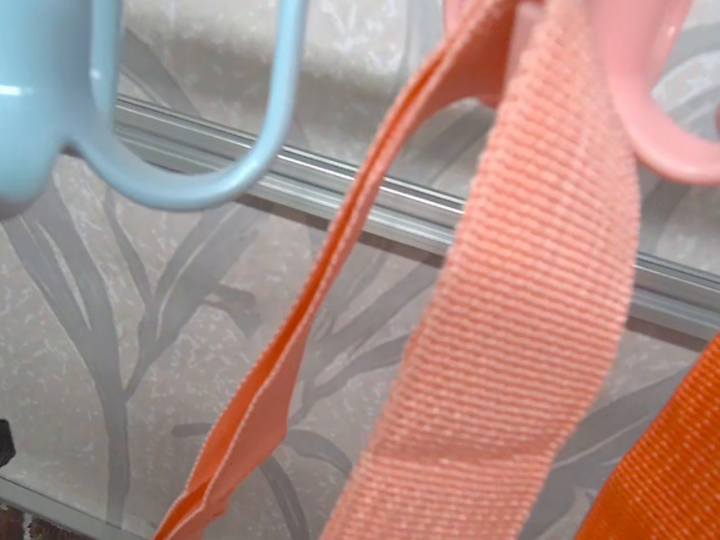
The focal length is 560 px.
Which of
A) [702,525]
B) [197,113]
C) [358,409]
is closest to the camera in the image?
[702,525]

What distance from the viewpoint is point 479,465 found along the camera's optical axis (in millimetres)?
89

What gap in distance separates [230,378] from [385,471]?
0.412 metres

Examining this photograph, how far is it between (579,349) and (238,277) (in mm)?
378

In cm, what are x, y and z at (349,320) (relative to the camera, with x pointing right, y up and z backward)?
(-1.0, -3.9, -43.1)

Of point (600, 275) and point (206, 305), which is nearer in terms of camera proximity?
point (600, 275)

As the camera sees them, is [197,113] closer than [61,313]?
Yes

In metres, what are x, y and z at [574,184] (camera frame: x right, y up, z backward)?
(0.029, 0.010, -0.080)

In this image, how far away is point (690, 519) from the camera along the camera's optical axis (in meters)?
0.109

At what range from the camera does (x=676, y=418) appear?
117 mm

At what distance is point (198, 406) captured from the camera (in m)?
0.492

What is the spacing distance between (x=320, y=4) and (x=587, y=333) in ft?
1.082

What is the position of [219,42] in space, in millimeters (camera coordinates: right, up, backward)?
(-95, 137, -392)

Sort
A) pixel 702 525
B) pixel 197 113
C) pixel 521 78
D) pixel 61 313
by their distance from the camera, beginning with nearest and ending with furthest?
pixel 521 78, pixel 702 525, pixel 197 113, pixel 61 313

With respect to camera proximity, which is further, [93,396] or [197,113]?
[93,396]

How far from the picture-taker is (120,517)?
1.828 feet

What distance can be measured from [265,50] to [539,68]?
34.1 cm

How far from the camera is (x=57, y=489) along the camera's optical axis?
1.863ft

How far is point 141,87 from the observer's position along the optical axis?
0.413m

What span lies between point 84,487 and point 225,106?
40.3cm

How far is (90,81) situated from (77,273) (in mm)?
435

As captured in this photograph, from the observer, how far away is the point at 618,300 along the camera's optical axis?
9.0 cm

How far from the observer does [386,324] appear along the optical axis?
0.425 m
